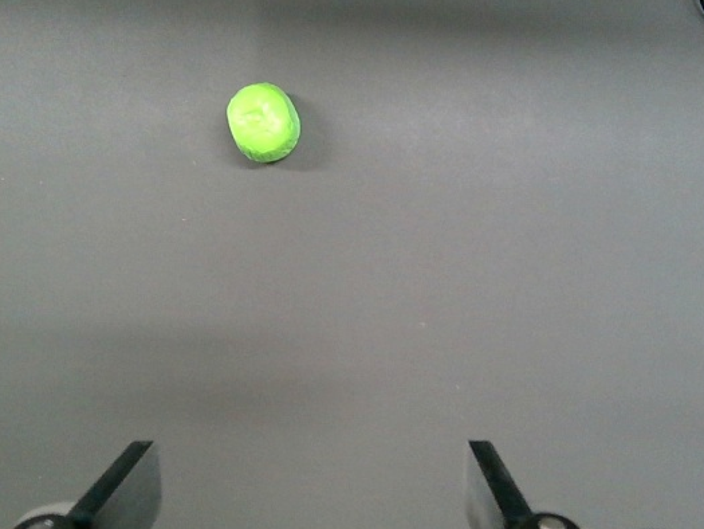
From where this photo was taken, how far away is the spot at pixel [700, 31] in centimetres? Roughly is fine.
Around 55 centimetres.
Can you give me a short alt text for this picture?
A bright green lump sits on a plain grey surface in front of an open two-fingered gripper.
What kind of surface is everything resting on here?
It's a plain, matte grey surface with a few tiny pale specks.
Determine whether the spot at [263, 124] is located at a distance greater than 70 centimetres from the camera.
No.
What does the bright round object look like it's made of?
Possibly soft clay or foam
